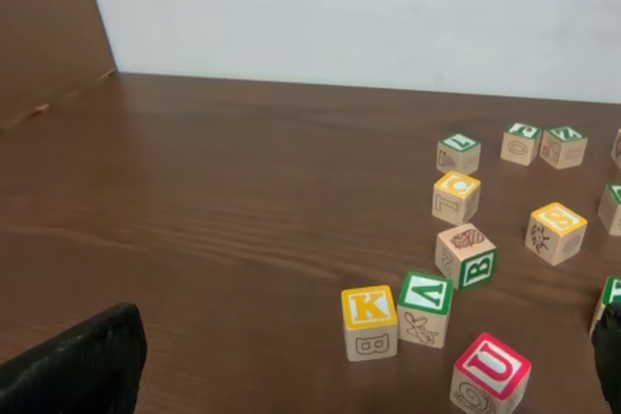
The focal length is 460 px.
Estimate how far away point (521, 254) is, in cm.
35.0
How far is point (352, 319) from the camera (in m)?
0.263
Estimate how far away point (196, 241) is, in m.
0.369
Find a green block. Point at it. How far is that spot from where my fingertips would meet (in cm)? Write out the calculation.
Where the fingertips would meet: at (361, 330), depth: about 9.5 cm
Green block: at (427, 289), depth: about 28.2 cm
Ahead = object depth - fingertip depth = 28.2 - 9.5 = 18.7 cm
Right of the fingertips: about 3.8 cm
Down from the fingertips: about 4.1 cm
Distance = sqrt(ahead^2 + right^2 + down^2) = sqrt(18.7^2 + 3.8^2 + 4.1^2) = 19.5 cm
